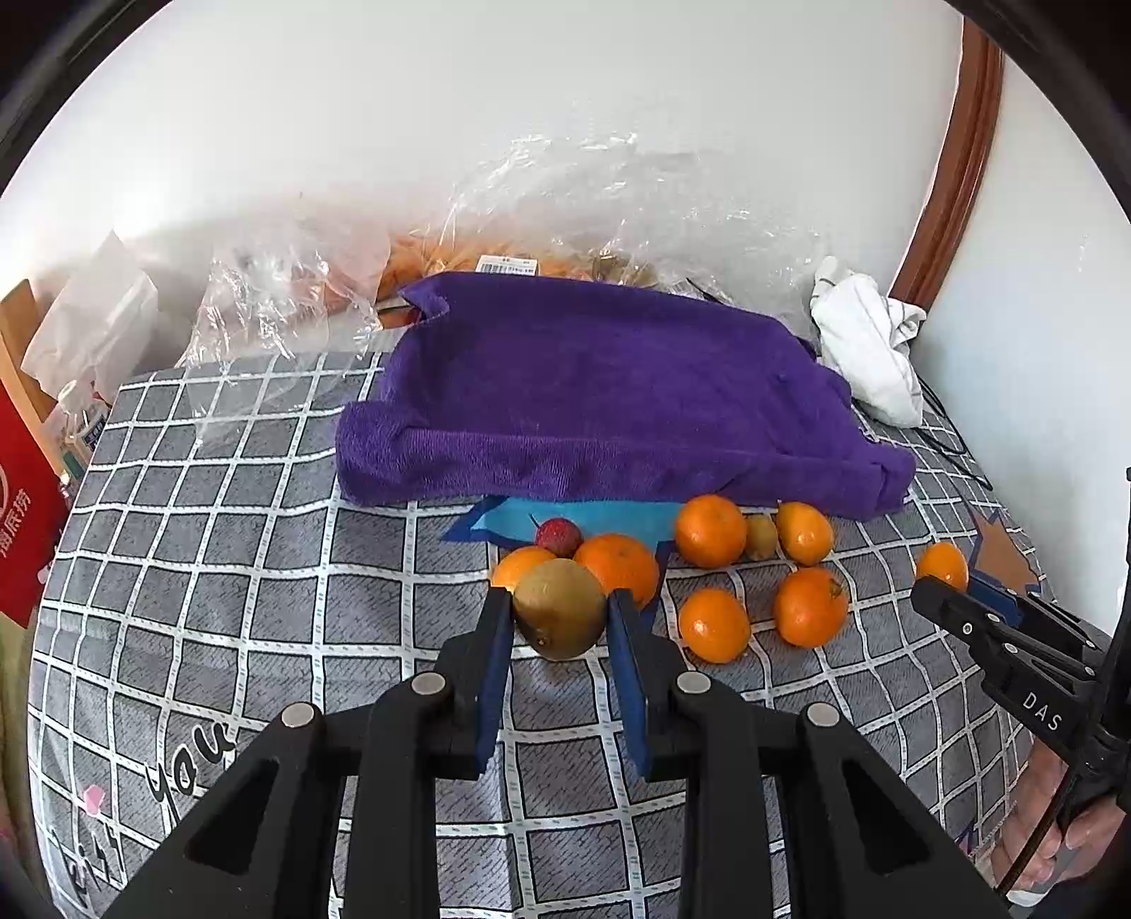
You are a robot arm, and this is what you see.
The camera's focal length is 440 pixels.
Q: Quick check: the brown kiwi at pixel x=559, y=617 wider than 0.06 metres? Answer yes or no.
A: No
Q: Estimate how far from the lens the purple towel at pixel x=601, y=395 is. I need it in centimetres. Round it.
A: About 29 centimetres
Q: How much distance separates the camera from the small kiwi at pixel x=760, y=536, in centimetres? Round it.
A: About 22 centimetres
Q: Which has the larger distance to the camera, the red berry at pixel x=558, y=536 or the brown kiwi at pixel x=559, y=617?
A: The red berry
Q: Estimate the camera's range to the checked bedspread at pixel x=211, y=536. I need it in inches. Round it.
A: About 7 inches
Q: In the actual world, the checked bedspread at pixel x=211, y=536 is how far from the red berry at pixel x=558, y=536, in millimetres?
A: About 193 millimetres
